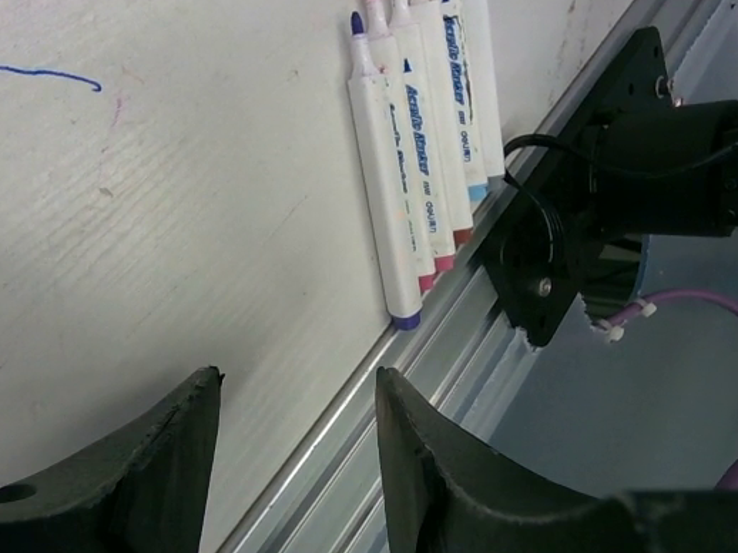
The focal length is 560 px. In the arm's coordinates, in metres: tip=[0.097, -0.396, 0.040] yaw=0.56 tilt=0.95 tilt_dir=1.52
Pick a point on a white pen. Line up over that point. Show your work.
White pen: pixel (366, 84)
Where the gripper would land: (240, 352)
Gap right in the picture ~ 0.043 m
Gap up in the picture ~ 0.085 m
Picture right, in the arm's axes = (cos(yaw), sin(yaw)) = (cos(0.56), sin(0.56)) = (0.847, 0.531)
Picture up, in the arm's axes = (-sin(yaw), cos(yaw)) = (-0.531, 0.847)
Move = gap right * picture right + gap up * picture up = 0.043 * (0.847, 0.531) + 0.085 * (-0.531, 0.847) = (-0.009, 0.095) m
Goal = tip + move = (0.097, -0.396) + (-0.009, 0.095) = (0.088, -0.301) m
Length of the move = sqrt((-0.009)**2 + 0.095**2) = 0.095 m
Already lined up (within 0.02 m)? 0.095 >= 0.02, so no
